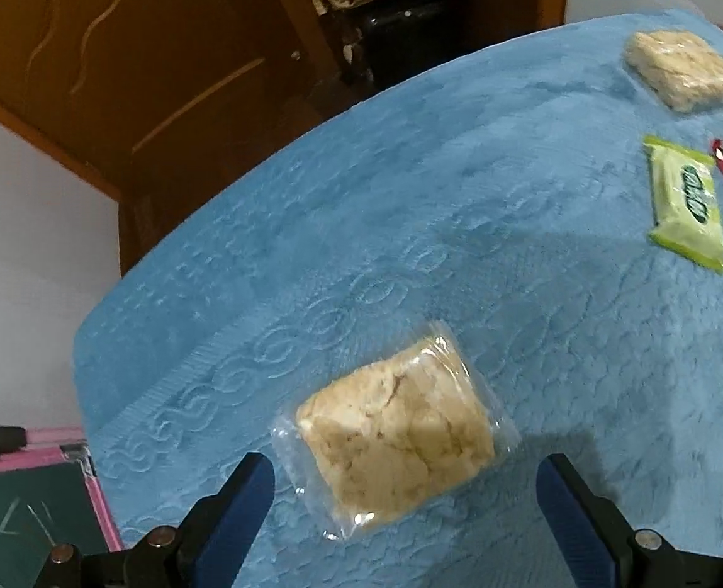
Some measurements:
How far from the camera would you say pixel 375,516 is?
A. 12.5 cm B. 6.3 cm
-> A.
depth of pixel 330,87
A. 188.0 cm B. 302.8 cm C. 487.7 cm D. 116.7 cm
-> D.
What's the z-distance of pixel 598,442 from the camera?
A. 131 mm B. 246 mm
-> A.
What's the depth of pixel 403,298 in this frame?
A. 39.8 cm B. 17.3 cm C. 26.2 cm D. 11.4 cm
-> B.
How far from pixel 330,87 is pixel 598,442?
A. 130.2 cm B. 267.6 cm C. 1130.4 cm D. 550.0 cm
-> A.
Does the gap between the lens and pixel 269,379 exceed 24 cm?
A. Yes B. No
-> B.
